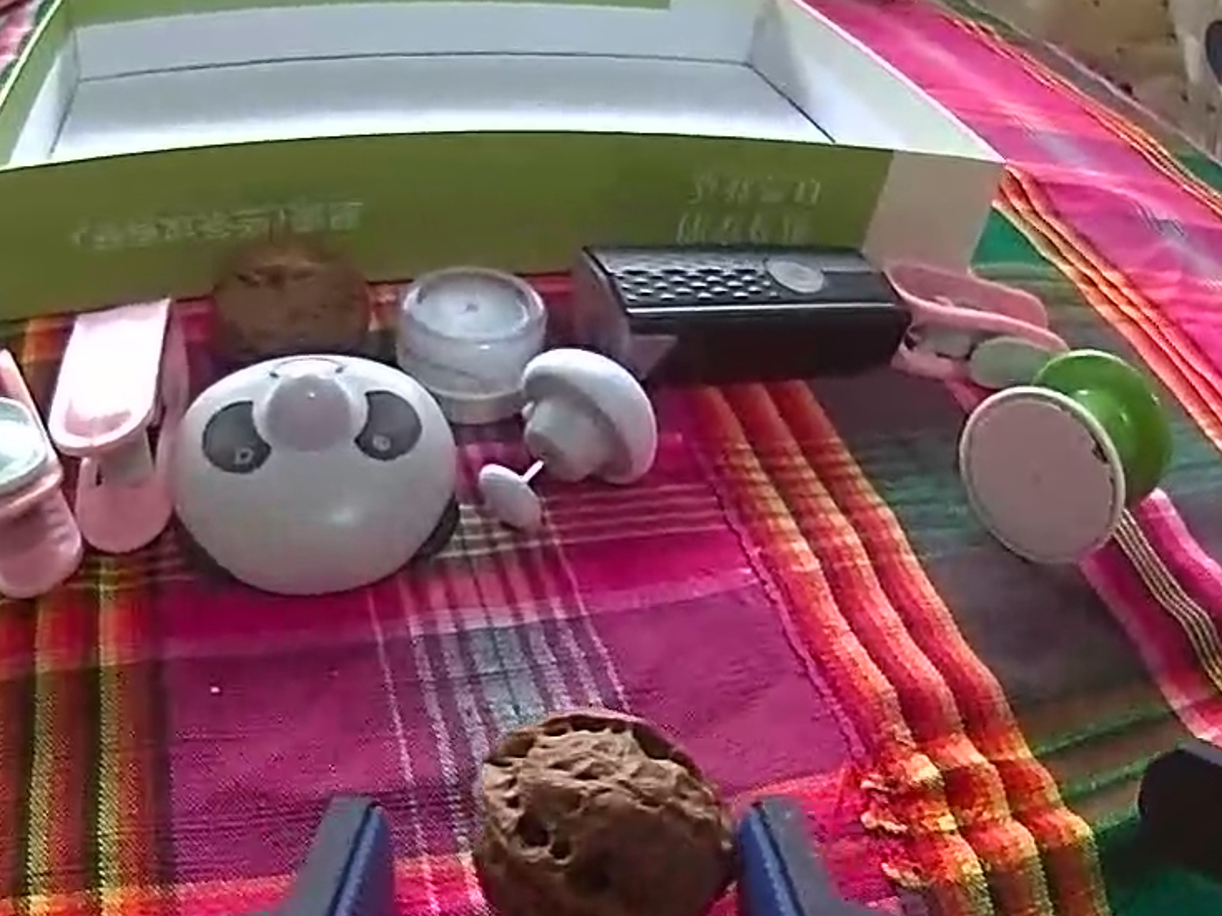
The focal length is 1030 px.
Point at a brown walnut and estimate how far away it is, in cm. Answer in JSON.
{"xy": [601, 837], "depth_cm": 11.0}
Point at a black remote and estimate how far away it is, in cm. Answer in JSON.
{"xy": [739, 301], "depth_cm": 18.9}
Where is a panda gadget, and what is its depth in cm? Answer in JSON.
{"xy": [315, 467], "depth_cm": 15.1}
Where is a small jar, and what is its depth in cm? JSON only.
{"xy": [473, 334], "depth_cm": 17.8}
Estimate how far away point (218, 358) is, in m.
0.191
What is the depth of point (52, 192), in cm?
17.4
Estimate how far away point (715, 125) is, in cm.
29.7
